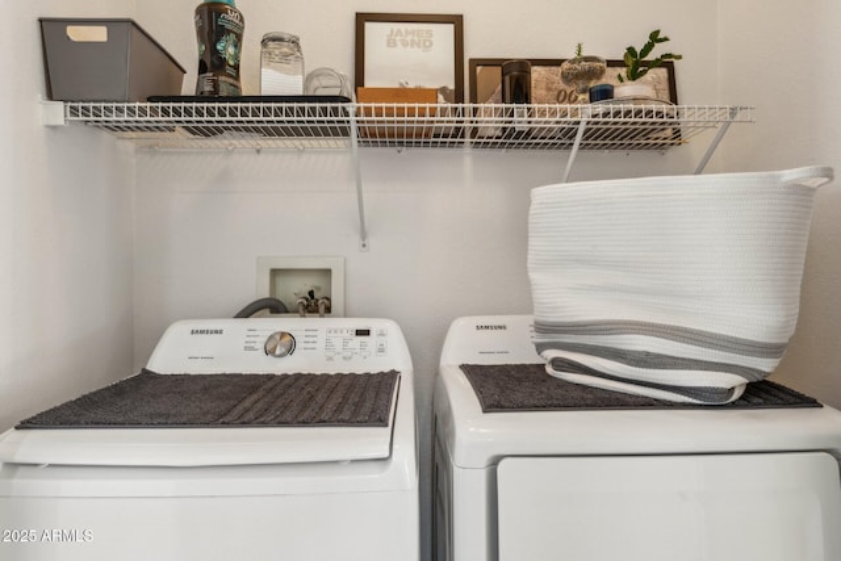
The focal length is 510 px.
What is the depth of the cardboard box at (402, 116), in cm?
115.5
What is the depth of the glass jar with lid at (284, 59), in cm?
113.7
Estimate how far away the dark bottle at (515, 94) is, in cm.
120.2
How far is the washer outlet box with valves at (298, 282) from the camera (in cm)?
142.4
